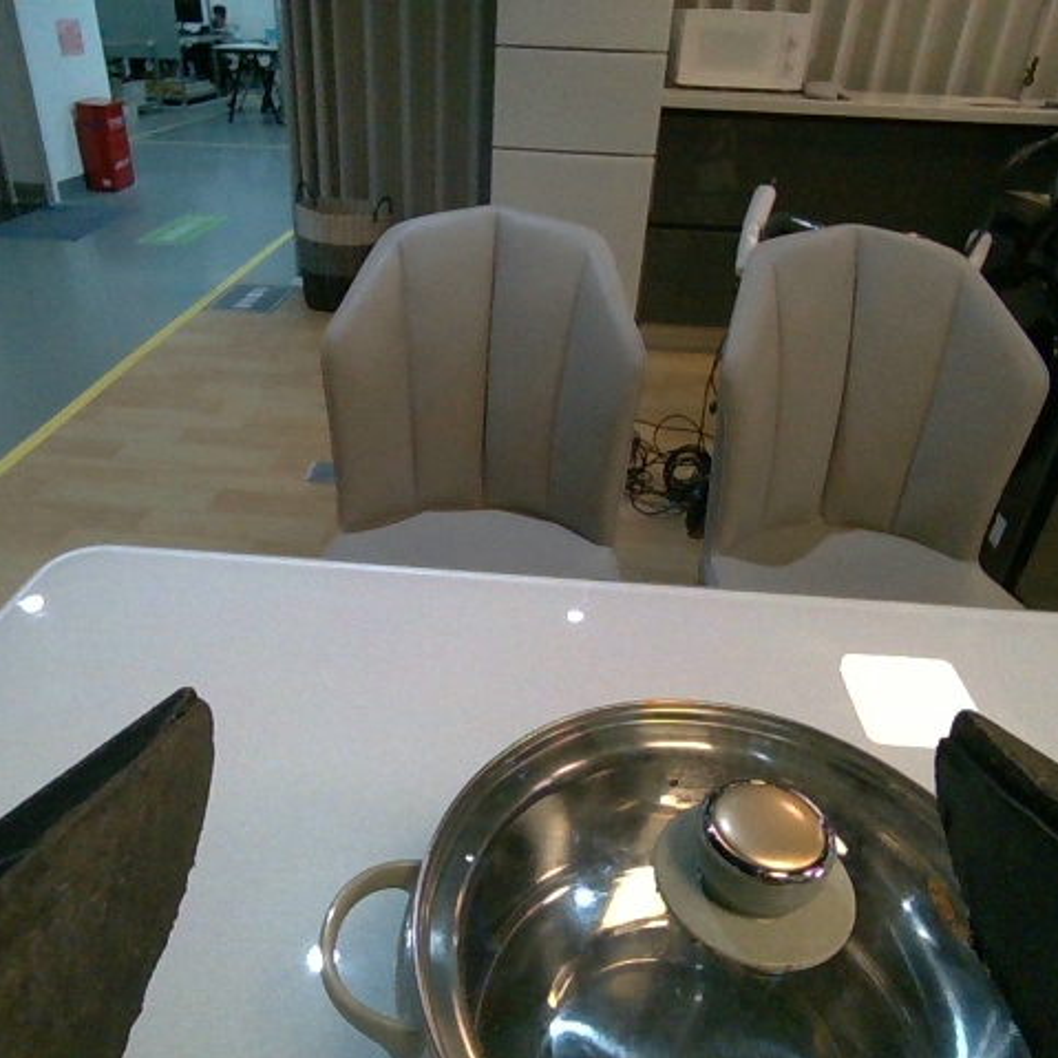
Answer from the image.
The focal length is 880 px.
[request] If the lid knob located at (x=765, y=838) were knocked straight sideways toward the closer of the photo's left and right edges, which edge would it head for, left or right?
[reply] right
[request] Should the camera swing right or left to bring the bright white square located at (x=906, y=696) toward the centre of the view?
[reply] right
